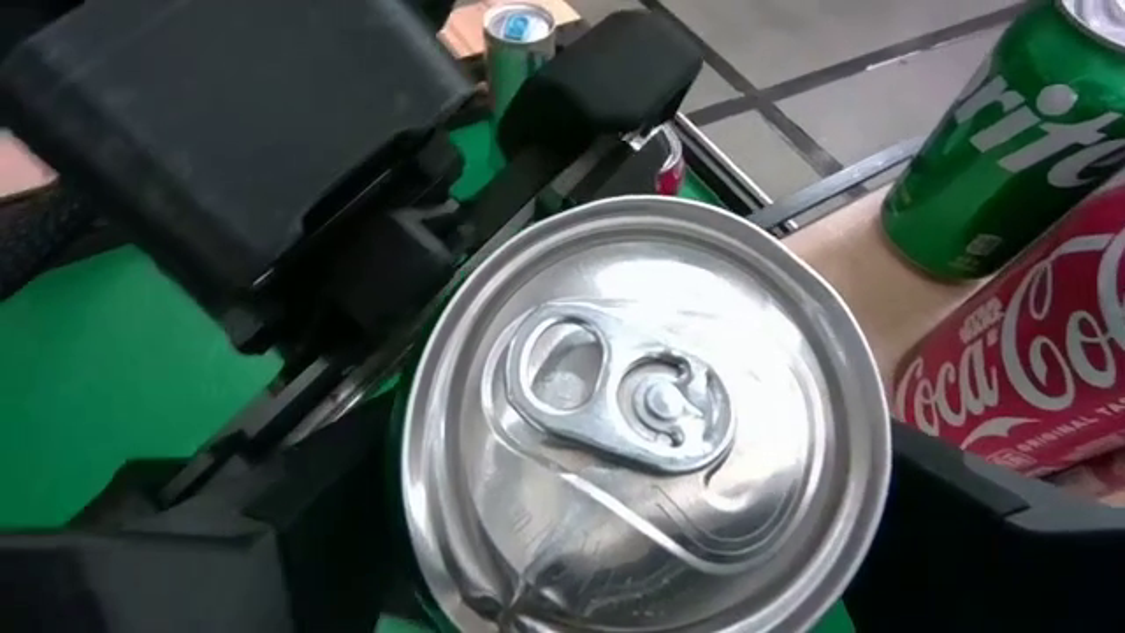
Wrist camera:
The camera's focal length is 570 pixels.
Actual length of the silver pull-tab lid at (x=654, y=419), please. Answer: Roughly 29 mm.
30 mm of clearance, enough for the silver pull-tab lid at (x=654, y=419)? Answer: Yes.
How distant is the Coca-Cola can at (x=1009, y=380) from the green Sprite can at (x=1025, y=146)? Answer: Roughly 96 mm.
